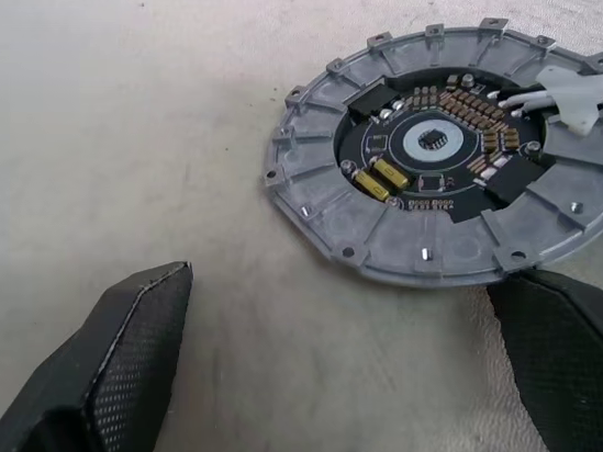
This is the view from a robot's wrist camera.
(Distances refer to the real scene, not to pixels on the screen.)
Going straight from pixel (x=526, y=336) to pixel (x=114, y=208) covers 99 mm.
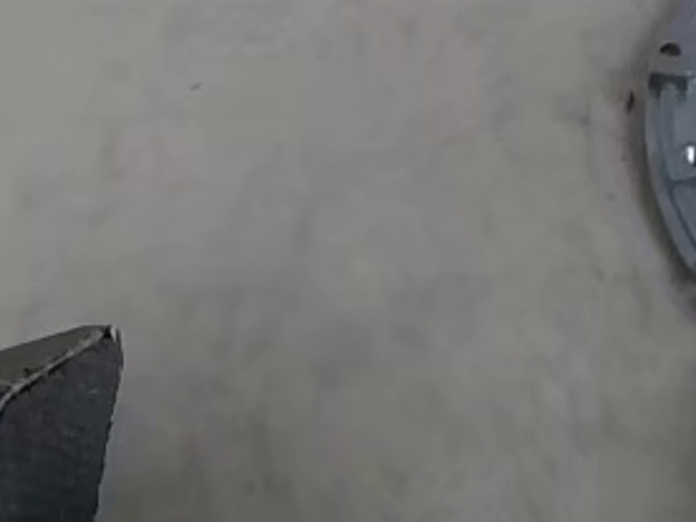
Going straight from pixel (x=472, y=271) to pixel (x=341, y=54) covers 37 mm.
